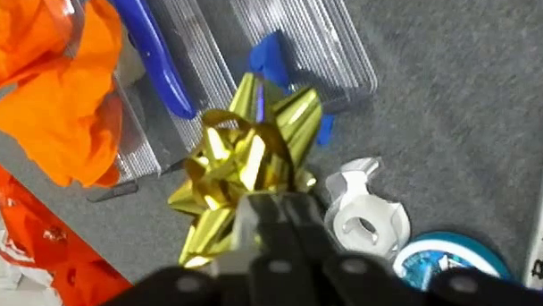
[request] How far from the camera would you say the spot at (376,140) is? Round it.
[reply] 0.47 metres
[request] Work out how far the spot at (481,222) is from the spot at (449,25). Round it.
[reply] 0.13 metres
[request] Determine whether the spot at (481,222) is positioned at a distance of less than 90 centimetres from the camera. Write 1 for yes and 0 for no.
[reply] 1
